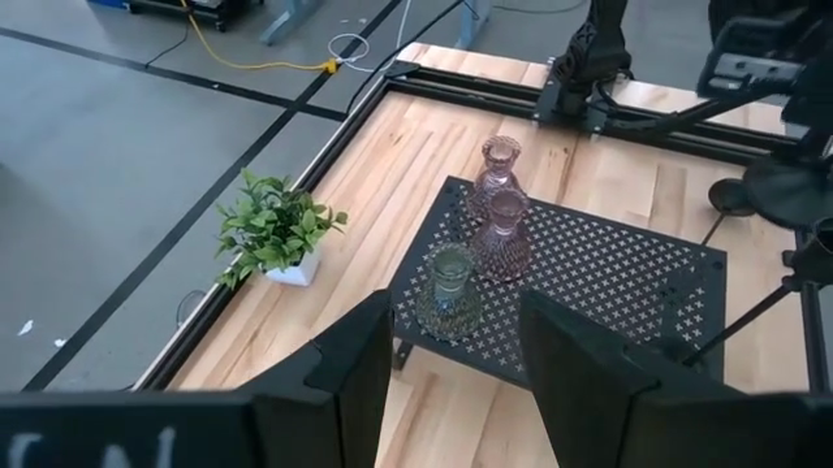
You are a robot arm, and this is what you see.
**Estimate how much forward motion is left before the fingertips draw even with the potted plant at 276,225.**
0.392 m.

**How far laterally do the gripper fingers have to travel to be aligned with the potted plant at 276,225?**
Left by 0.187 m.

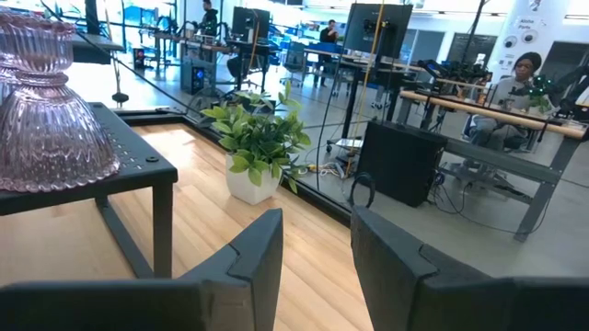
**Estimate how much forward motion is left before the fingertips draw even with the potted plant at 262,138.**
0.306 m.

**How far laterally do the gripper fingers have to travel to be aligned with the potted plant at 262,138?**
Left by 0.052 m.

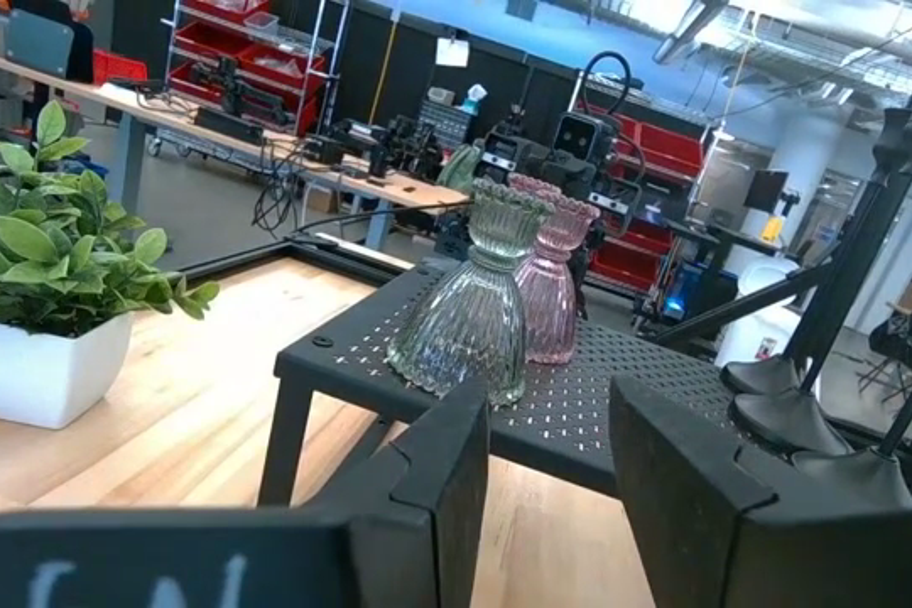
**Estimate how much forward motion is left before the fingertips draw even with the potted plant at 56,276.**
0.164 m.

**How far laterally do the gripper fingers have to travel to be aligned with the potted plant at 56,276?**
Left by 0.236 m.

